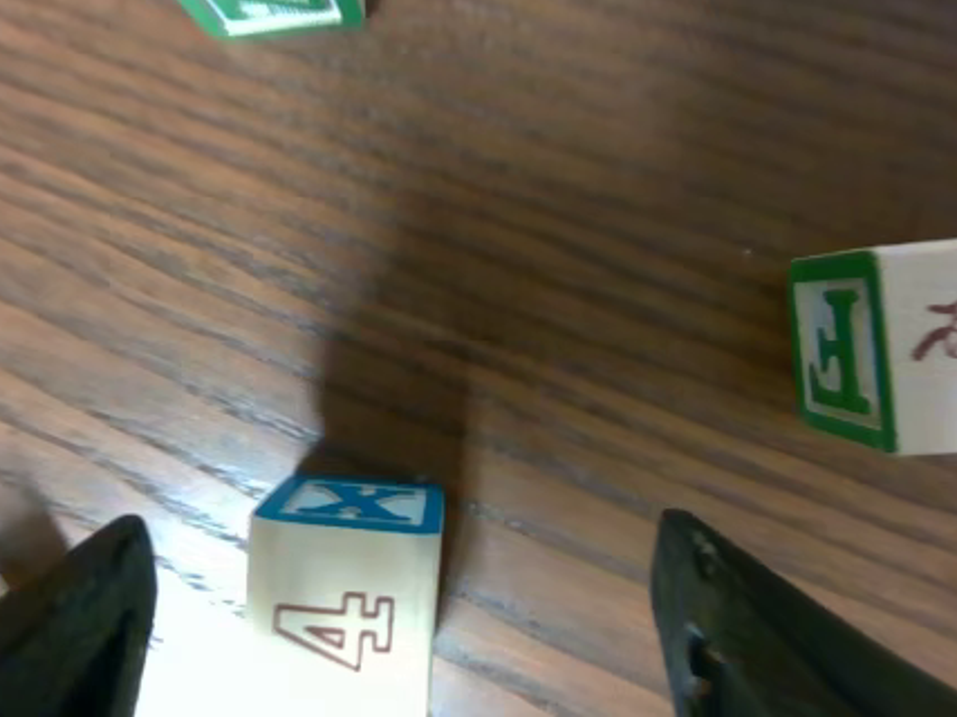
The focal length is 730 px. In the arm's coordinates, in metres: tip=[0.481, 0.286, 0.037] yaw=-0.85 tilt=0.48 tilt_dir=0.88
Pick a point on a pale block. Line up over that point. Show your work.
Pale block: at (344, 545)
Spot straight below the gripper: (397, 547)
Gap right in the picture ≈ -0.008 m
Gap up in the picture ≈ 0.000 m
Picture right, in the arm's axes = (cos(yaw), sin(yaw)) = (cos(-0.85), sin(-0.85)) = (0.660, -0.751)
Picture up, in the arm's axes = (-sin(yaw), cos(yaw)) = (0.751, 0.660)
Move = gap right × picture right + gap up × picture up = -0.008 × (0.660, -0.751) + 0.000 × (0.751, 0.660) = (-0.005, 0.006) m
Target = tip + move = (0.481, 0.286) + (-0.005, 0.006) = (0.476, 0.292) m
Distance to move = √((-0.005)² + 0.006²) = 0.008 m
Lined up already (within 0.02 m)? 0.008 < 0.02, so yes
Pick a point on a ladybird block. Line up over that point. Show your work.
Ladybird block: at (951, 334)
Spot straight below the gripper: (397, 547)
Gap right in the picture ≈ 0.078 m
Gap up in the picture ≈ 0.033 m
Picture right, in the arm's axes = (cos(yaw), sin(yaw)) = (cos(-0.85), sin(-0.85)) = (0.660, -0.751)
Picture up, in the arm's axes = (-sin(yaw), cos(yaw)) = (0.751, 0.660)
Move = gap right × picture right + gap up × picture up = 0.078 × (0.660, -0.751) + 0.033 × (0.751, 0.660) = (0.076, -0.037) m
Target = tip + move = (0.481, 0.286) + (0.076, -0.037) = (0.557, 0.249) m
Distance to move = √(0.076² + (-0.037)²) = 0.085 m
Lined up already (within 0.02 m)? 0.085 ≥ 0.02, so no
